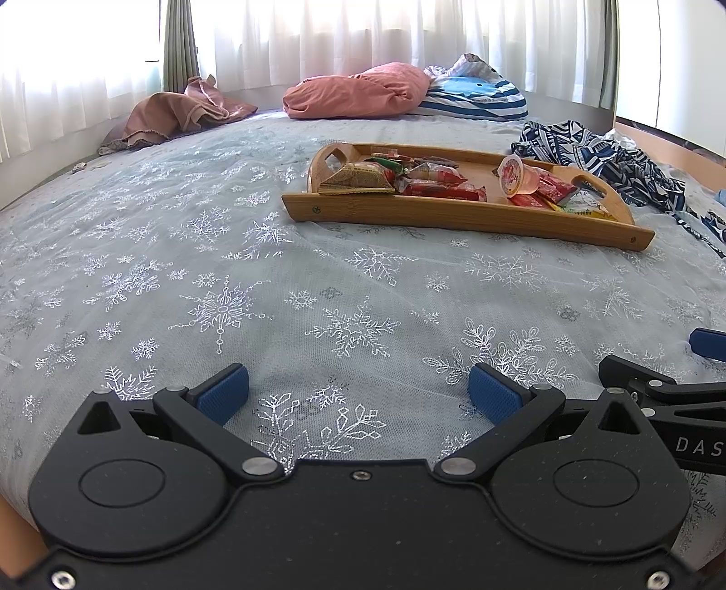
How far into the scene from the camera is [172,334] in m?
0.168

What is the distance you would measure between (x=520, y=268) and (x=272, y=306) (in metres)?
0.174

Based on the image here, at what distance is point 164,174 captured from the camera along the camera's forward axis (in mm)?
491

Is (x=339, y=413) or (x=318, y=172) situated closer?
(x=339, y=413)

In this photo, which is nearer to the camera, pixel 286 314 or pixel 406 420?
pixel 406 420

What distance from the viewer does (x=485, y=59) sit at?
1326 millimetres

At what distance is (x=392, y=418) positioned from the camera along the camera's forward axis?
13.0 cm

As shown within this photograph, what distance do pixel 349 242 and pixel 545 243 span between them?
0.175 m

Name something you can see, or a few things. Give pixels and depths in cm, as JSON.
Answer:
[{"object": "bedspread", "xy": [182, 272], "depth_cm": 22.3}, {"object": "tray", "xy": [454, 218], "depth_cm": 28.1}, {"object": "jelly cup", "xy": [517, 175], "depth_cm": 31.5}, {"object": "brown patterned packet", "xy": [359, 179], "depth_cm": 29.0}]

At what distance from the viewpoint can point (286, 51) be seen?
138.0 centimetres

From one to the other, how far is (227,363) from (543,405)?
0.451 ft

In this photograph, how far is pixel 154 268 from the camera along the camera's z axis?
0.753ft

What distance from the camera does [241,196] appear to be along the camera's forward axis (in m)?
0.349

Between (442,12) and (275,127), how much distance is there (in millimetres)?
1140

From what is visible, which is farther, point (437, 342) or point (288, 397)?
point (437, 342)

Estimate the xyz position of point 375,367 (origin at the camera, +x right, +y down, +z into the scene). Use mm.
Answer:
(7, 38, 153)

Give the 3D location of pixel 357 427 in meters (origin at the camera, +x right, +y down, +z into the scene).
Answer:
(-0.002, 0.056, 0.127)

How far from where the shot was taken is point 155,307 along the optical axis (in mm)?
188
